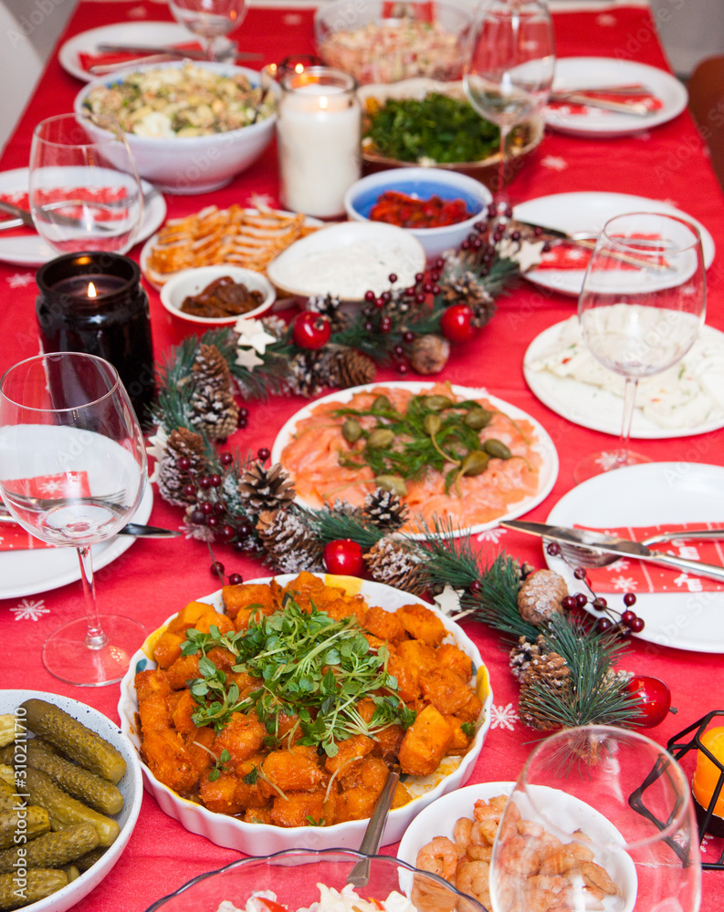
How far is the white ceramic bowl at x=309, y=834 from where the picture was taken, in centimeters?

The depth is 92.7 cm.

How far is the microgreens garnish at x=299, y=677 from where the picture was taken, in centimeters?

The depth is 98.0 cm.

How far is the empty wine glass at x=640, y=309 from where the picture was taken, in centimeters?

The depth is 120.6 cm.

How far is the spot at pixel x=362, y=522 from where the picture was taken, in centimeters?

The depth is 116.3 cm.

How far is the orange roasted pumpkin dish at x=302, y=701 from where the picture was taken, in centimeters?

The depth is 98.2 cm.

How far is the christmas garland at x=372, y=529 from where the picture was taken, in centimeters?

The depth is 115.4 cm.

